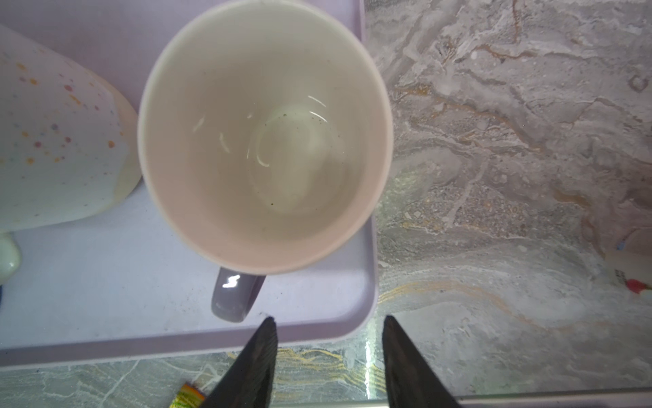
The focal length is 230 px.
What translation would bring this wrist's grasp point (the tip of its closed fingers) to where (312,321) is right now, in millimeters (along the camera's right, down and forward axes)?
(-11, 33, 75)

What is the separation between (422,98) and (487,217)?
9.6 cm

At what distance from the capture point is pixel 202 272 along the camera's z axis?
6.54 inches

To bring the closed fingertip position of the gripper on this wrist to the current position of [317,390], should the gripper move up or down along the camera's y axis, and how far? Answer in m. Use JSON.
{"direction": "down", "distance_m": 0.086}

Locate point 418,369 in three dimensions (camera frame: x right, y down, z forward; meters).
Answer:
(0.027, 0.047, 0.068)

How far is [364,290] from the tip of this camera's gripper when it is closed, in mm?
78

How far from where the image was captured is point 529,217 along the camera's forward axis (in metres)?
0.17

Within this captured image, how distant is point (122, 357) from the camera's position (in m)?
0.15

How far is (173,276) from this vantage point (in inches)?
6.52

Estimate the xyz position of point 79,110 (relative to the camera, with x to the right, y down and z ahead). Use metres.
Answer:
(-0.117, -0.040, 0.108)

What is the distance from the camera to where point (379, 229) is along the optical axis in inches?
6.73

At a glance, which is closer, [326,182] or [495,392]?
[326,182]

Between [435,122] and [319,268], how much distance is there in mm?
131

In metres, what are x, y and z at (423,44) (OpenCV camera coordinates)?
(0.070, -0.104, 0.165)

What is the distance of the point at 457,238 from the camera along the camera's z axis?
173mm

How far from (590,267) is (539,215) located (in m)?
0.06

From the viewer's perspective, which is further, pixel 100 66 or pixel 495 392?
pixel 495 392

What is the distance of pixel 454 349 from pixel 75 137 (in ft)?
0.87

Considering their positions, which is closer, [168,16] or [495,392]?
[168,16]

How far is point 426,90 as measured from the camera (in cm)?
16.6

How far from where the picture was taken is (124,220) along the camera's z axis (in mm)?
162

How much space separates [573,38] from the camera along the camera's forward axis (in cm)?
16.7

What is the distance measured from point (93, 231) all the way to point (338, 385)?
208 mm

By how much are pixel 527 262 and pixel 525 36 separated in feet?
0.51

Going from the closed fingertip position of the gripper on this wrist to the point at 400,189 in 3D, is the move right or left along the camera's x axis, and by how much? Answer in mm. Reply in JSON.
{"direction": "right", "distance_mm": 55}
